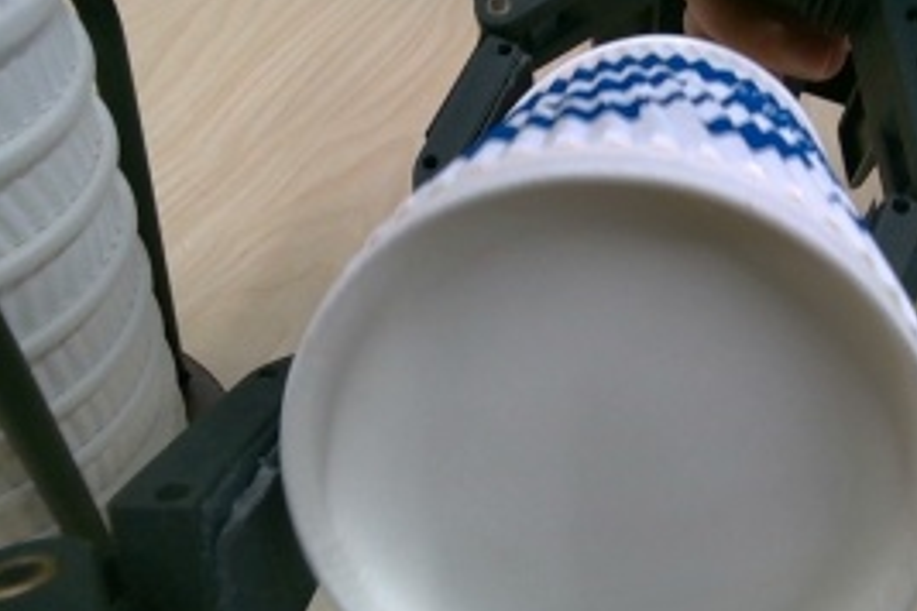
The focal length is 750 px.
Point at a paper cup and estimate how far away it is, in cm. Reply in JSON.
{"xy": [616, 454], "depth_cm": 6.5}
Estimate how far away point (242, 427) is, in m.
0.076
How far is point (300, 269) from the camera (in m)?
0.262
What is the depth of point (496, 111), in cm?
14.3
